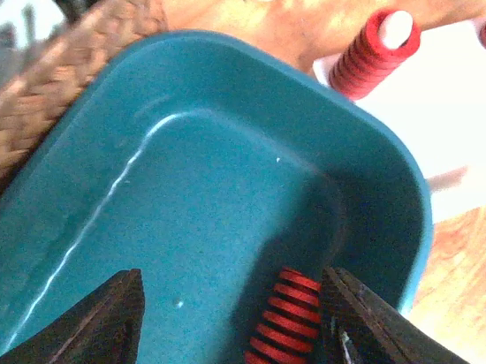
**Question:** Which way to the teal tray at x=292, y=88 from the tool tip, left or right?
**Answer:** Right.

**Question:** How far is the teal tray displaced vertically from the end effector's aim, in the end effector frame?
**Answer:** 3.2 cm up.

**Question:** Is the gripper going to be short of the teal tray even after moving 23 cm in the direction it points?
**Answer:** No.

